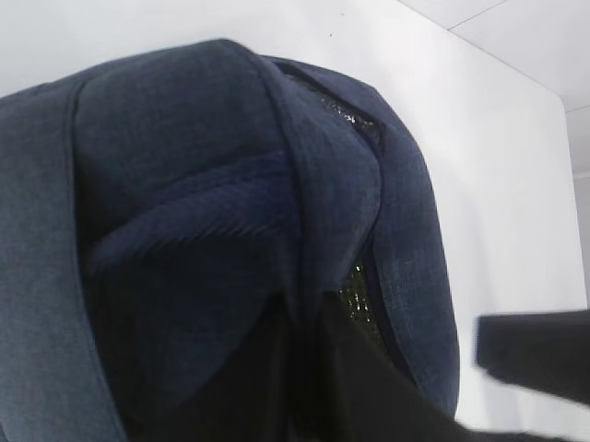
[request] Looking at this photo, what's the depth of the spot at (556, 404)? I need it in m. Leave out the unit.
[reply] 0.596
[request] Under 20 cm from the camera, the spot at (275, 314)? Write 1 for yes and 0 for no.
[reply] 1
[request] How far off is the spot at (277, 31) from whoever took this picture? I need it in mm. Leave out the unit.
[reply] 399
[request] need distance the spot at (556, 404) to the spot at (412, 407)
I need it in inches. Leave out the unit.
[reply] 25.9
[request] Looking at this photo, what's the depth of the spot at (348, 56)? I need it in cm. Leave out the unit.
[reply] 44.9
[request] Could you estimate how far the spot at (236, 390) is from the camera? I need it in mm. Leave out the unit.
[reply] 74
